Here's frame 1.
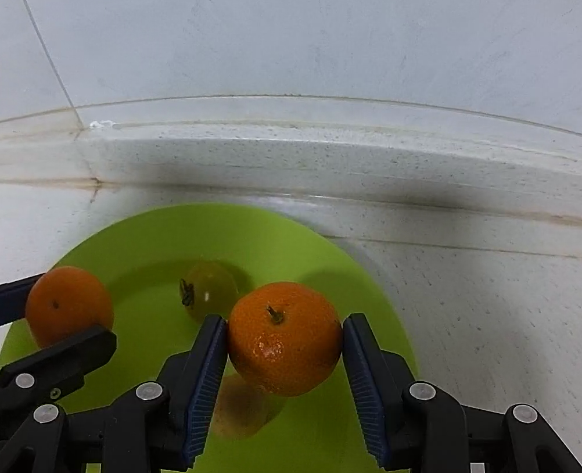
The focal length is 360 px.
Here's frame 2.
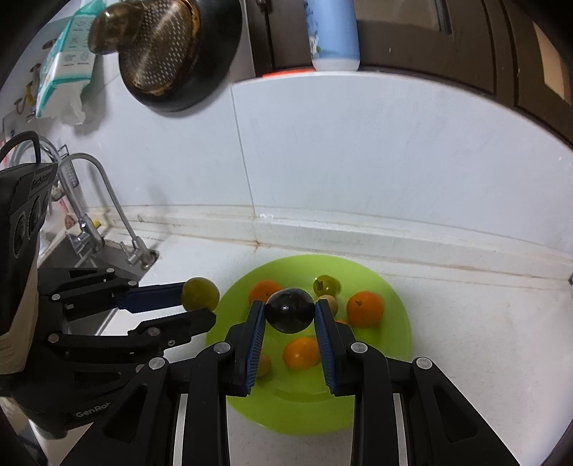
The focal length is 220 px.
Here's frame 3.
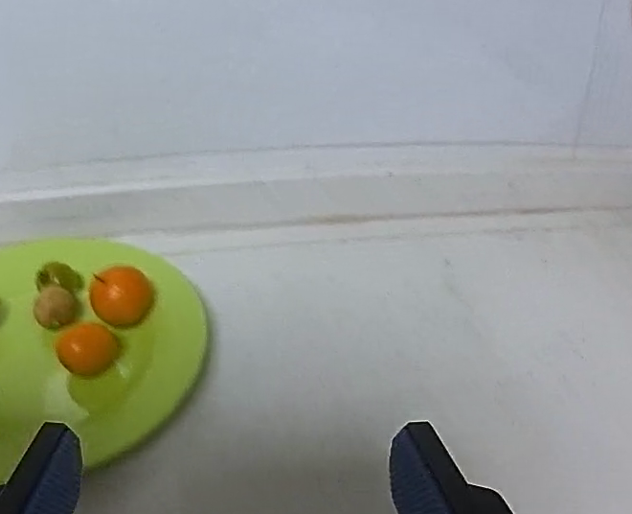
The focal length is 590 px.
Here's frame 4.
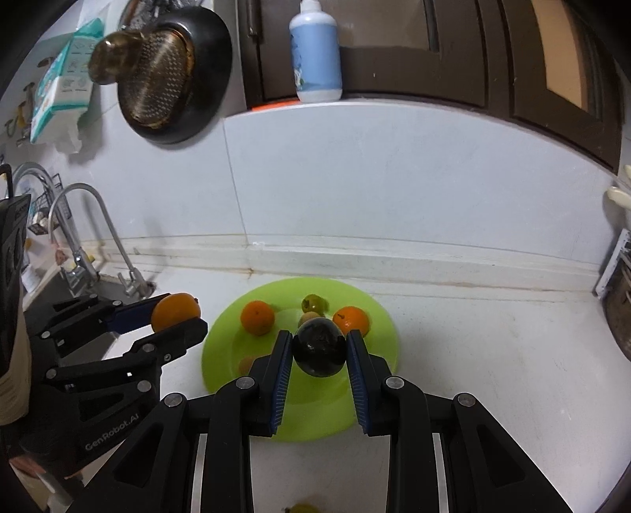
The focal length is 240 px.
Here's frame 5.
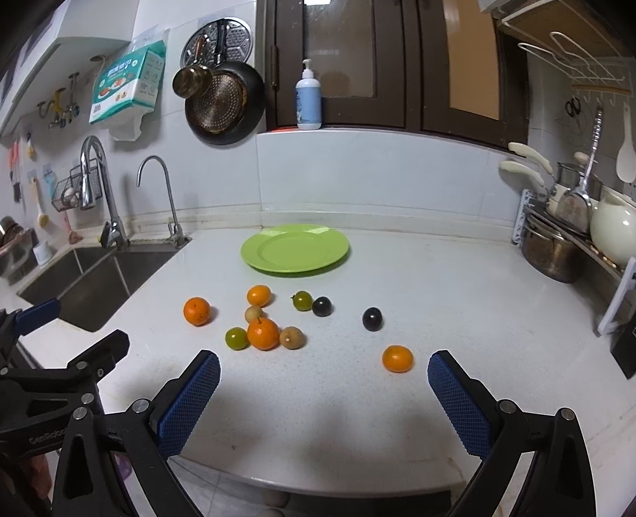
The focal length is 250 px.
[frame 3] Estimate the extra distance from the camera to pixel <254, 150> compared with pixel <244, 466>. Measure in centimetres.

16.7

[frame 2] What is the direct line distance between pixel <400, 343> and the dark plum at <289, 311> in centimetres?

14.7

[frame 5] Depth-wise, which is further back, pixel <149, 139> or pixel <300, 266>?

pixel <149, 139>

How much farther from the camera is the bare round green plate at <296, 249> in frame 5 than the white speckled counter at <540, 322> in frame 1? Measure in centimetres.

36.9

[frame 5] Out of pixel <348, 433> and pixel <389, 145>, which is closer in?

pixel <348, 433>

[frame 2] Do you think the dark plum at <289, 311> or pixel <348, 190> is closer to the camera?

dark plum at <289, 311>

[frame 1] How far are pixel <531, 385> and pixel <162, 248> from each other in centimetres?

21.0

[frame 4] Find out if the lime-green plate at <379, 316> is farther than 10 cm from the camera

yep

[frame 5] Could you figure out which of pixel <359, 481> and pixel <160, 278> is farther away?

pixel <160, 278>

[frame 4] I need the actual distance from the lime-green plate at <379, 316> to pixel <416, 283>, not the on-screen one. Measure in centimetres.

10.6

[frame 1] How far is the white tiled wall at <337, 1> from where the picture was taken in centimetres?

13.3

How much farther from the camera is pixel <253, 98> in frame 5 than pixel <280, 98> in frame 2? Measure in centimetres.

27.0

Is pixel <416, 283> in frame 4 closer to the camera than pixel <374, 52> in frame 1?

nope

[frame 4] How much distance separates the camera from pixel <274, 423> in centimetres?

6.4

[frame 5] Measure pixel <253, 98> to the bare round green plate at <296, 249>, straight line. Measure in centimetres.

36.7

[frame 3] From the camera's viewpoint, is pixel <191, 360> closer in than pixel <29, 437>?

nope

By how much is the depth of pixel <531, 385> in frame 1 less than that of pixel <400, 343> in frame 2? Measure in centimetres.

4.4

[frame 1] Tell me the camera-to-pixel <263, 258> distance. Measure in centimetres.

17.8

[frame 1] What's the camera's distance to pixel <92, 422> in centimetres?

6.7

